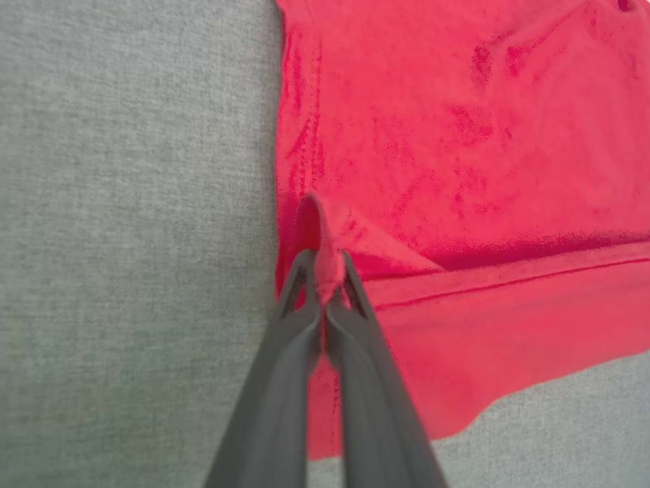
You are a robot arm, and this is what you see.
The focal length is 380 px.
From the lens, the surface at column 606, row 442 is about 20cm away.
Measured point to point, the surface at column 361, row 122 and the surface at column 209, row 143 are 6cm apart.
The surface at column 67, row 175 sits 11cm from the camera.
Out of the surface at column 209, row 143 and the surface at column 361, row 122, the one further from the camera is the surface at column 361, row 122.
